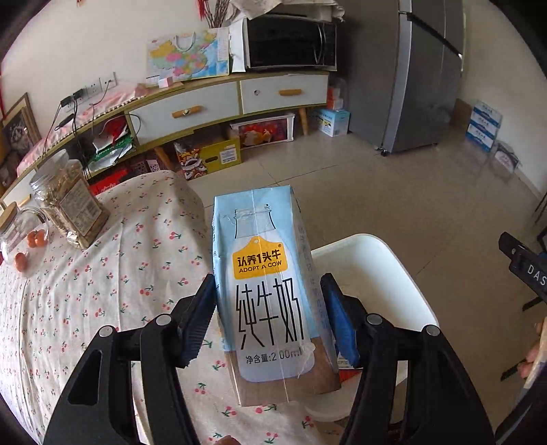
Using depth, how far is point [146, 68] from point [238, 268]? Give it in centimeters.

115.4 cm

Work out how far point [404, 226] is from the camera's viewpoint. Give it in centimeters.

66.7 cm

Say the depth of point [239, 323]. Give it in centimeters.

8.5 cm

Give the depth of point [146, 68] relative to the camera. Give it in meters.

0.680 m

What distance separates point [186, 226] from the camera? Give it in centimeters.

28.3 cm

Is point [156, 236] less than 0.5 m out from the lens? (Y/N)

Y

